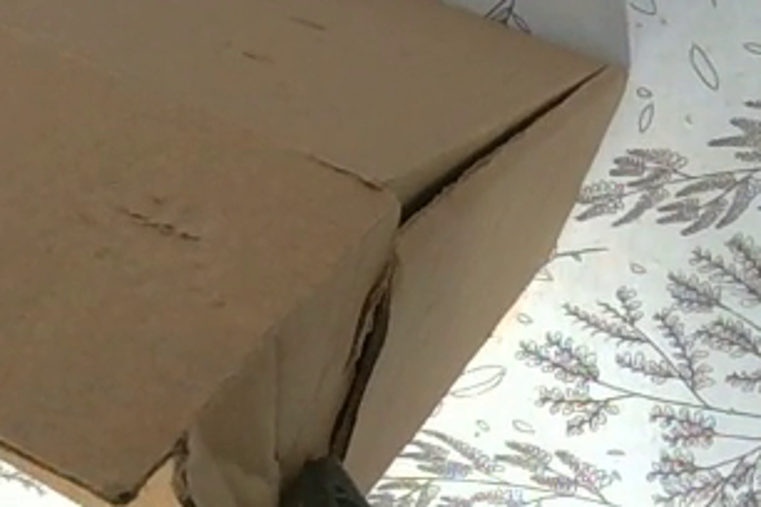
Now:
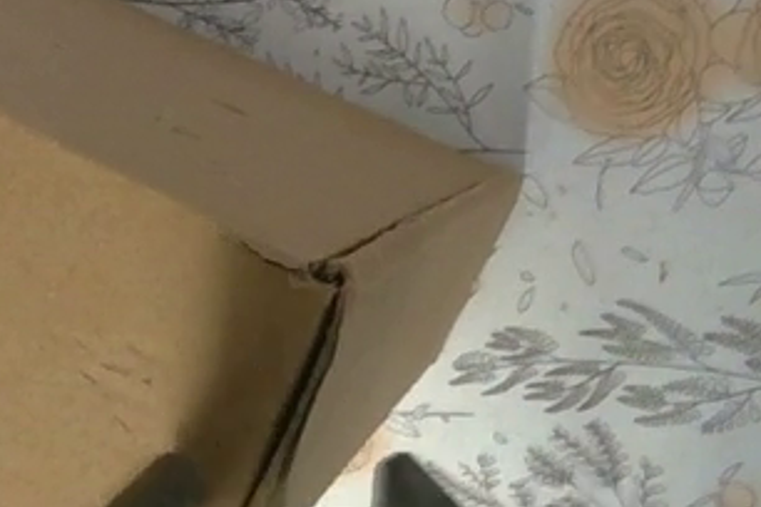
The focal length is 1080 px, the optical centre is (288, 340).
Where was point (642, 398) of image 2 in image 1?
out of view
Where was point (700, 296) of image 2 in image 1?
out of view
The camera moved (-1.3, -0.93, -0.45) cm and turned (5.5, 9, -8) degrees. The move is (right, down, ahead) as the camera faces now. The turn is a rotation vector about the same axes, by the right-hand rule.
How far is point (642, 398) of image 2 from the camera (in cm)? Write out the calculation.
Match in image 1: out of view, so can't triangulate
Depth ≈ 30.9 cm
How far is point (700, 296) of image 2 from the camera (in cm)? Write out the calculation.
Match in image 1: out of view, so can't triangulate
Depth ≈ 29.7 cm
